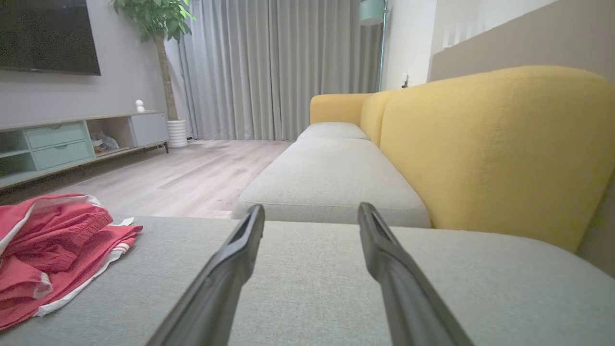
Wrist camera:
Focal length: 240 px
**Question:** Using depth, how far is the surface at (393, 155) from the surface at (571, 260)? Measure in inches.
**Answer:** Looks like 34.5 inches.

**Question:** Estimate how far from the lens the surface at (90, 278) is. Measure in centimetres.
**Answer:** It's 30.0 centimetres away.

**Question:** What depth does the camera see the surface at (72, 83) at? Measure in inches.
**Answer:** Somewhere near 79.4 inches.

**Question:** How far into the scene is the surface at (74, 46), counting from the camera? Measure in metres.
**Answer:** That's 1.934 metres.

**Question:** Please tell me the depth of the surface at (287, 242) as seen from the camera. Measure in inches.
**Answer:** I'd say 15.2 inches.

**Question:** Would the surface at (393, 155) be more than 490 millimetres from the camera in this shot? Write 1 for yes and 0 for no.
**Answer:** 1

